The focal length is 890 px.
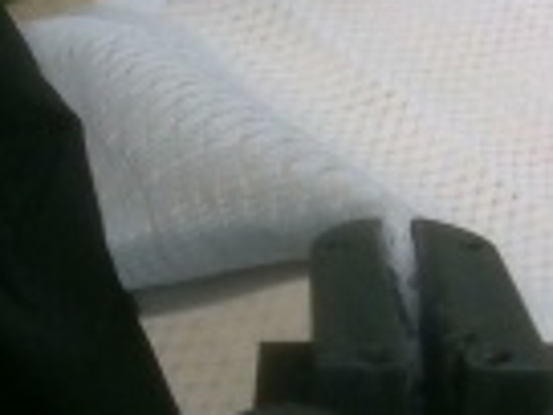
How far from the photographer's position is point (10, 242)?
211 millimetres

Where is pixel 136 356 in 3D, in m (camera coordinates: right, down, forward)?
(-0.034, 0.036, 0.214)

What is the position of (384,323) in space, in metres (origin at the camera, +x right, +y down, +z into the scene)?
(0.011, 0.012, 0.088)

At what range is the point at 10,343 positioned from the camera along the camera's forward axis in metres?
0.203

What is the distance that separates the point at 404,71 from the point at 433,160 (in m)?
0.042

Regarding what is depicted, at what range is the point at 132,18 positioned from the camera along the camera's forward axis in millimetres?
314

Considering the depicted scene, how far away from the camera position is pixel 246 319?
0.239 metres

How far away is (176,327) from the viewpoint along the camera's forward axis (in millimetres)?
237

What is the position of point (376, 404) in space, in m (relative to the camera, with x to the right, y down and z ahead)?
(0.009, 0.018, 0.080)

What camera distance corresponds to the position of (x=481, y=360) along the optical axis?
79 mm

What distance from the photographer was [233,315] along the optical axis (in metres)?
0.240

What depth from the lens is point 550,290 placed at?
267 mm

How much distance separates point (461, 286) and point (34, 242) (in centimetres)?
14.1

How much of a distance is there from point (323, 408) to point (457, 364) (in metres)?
0.013

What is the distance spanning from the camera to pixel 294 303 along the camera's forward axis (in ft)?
0.795
